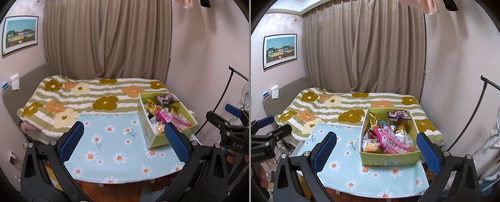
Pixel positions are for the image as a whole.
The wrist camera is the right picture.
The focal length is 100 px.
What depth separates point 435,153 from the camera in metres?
0.068

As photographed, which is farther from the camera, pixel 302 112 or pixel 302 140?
pixel 302 112

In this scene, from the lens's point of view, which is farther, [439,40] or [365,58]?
[365,58]

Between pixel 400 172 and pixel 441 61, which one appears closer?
pixel 400 172

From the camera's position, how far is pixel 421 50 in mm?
1163

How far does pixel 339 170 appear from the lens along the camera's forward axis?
334 millimetres

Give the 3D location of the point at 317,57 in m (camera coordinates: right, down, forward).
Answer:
(-1.081, -0.901, 1.361)

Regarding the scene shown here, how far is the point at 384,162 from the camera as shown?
32.9 centimetres

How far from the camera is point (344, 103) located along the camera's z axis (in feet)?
4.182

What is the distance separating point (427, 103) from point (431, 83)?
0.996ft

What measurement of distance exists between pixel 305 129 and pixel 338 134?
21.17 inches

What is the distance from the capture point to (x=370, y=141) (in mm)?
344

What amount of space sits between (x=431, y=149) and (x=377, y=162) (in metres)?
0.321

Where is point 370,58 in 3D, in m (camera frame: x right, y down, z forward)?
(-0.075, -0.729, 1.349)

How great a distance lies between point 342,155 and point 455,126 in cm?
92.8

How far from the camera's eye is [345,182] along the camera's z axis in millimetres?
285

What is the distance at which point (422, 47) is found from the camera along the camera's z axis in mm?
1131

